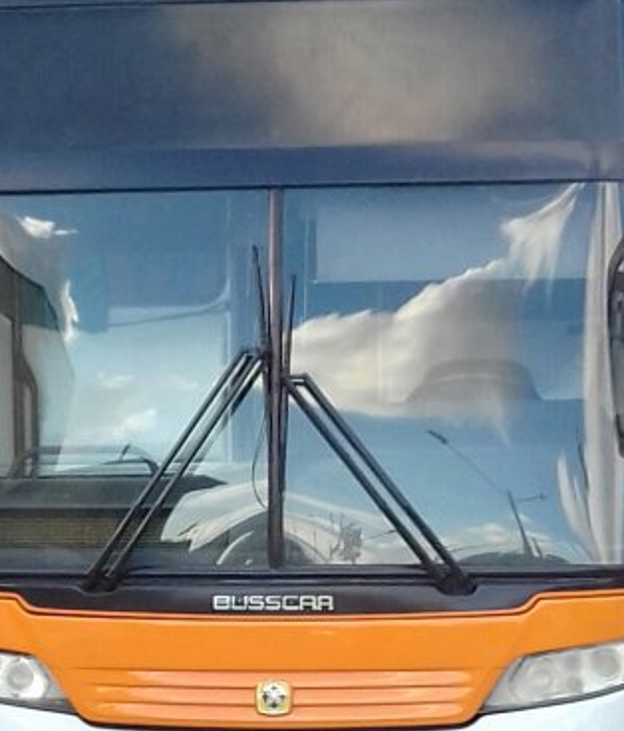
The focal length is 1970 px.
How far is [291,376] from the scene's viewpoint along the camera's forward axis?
21.3 feet

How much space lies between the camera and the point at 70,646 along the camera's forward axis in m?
6.47

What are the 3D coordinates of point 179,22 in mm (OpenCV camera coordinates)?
(-467, -1211, 6940)

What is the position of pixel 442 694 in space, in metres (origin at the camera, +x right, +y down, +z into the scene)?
(0.42, 1.07, 6.42)

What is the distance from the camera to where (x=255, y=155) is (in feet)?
21.9

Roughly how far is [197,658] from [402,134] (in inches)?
74.7

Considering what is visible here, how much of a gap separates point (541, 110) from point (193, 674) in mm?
2242

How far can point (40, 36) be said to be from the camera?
6.96m

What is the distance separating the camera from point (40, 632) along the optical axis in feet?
21.3

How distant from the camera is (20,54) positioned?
22.8 feet

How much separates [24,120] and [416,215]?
1.41 m

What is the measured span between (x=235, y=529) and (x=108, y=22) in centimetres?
188

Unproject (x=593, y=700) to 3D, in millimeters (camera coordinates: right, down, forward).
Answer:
(917, 1092, 6460)

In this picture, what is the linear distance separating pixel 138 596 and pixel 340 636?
2.22ft

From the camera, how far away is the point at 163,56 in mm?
6915

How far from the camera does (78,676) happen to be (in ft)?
21.3

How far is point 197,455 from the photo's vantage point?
6471mm

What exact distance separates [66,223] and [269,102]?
82 cm
